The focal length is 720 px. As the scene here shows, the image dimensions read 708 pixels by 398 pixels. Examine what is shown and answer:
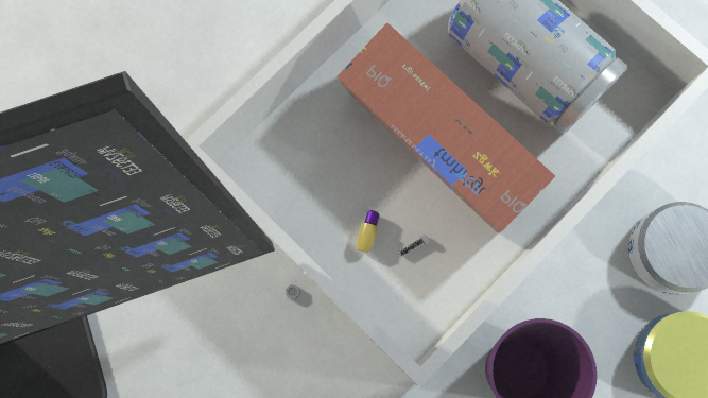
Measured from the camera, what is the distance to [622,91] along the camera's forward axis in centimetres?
72.8

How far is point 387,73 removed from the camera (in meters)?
0.66

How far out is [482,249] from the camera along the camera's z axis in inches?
27.45

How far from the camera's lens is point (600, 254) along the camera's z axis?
697 mm

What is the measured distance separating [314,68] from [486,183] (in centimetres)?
21.8

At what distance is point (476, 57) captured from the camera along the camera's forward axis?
27.37 inches

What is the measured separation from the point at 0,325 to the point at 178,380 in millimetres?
198

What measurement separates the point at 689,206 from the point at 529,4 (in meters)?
0.24

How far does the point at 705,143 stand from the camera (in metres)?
0.72

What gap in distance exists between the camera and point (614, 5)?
697 mm

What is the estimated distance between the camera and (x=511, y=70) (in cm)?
66.6

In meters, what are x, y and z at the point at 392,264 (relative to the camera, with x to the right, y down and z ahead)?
(0.037, 0.064, 0.696)

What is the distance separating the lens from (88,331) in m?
0.68

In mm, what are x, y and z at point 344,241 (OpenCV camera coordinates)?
(-9, 41, 702)

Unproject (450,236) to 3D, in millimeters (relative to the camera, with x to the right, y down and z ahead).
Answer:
(94, 36, 701)
